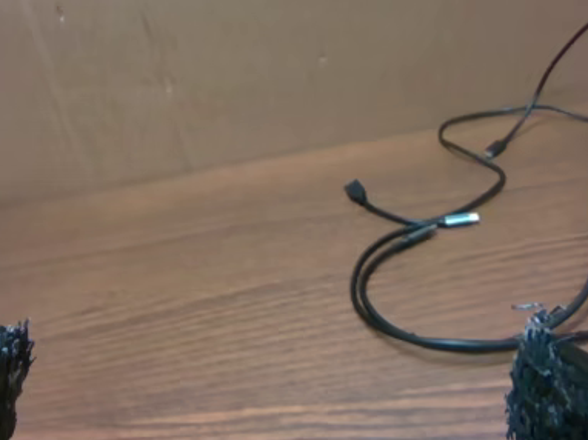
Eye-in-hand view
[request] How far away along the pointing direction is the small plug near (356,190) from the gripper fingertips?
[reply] About 37 centimetres.
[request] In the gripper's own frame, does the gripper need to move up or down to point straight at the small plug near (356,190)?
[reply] Down.
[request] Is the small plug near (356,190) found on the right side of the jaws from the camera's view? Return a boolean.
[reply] True
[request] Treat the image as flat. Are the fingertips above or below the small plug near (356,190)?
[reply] Below.
